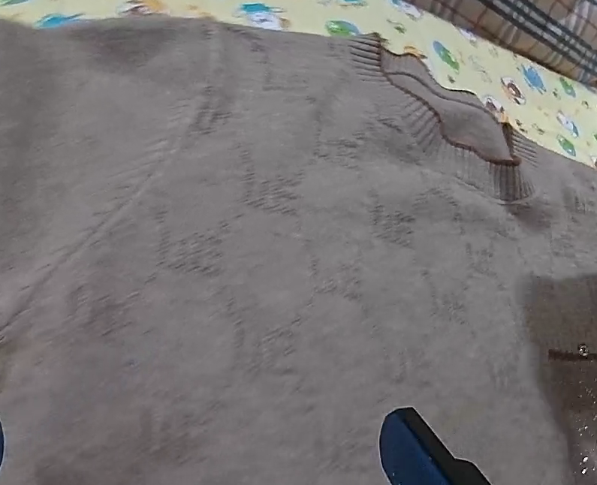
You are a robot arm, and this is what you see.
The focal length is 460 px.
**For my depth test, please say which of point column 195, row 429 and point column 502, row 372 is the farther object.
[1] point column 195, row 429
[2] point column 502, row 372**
[2]

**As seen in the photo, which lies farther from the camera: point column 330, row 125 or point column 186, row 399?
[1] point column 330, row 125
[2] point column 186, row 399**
[1]

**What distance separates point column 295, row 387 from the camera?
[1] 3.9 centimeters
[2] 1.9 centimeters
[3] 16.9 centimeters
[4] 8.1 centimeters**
[3]

